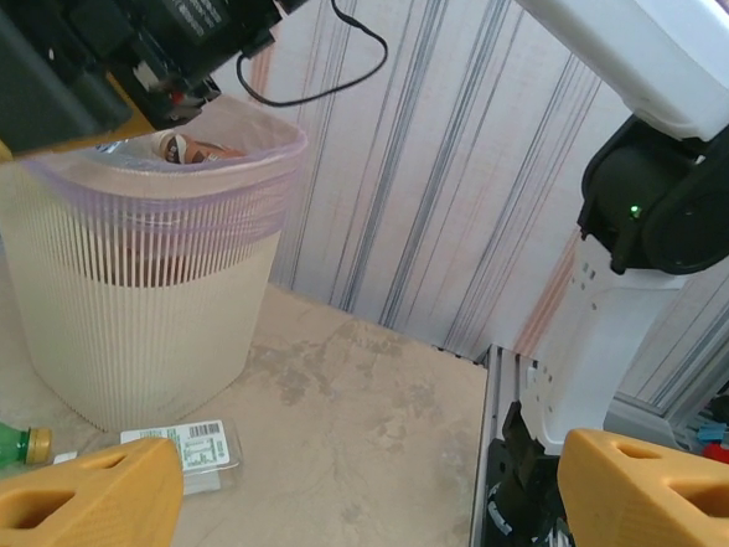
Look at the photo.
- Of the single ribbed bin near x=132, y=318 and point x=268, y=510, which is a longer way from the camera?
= point x=268, y=510
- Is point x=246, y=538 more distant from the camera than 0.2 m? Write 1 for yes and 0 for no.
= 1
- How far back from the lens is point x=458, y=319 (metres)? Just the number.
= 0.799
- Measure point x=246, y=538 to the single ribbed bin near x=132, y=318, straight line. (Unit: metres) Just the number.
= 0.224
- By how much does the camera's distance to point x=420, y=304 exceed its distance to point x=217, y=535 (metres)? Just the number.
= 0.376
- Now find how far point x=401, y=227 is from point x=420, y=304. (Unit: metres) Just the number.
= 0.137
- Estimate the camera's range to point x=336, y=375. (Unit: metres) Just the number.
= 0.644
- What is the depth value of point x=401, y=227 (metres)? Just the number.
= 0.757
